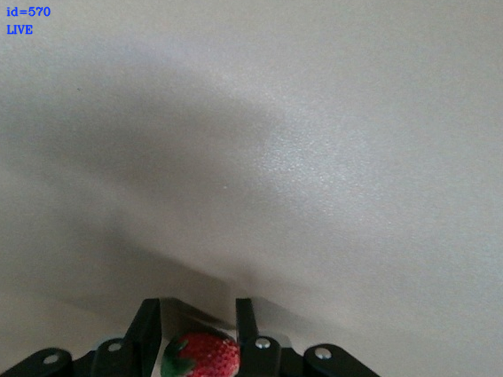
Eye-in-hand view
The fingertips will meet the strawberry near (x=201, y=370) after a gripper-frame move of 3 millimetres to the right, 6 millimetres down and 25 millimetres back.
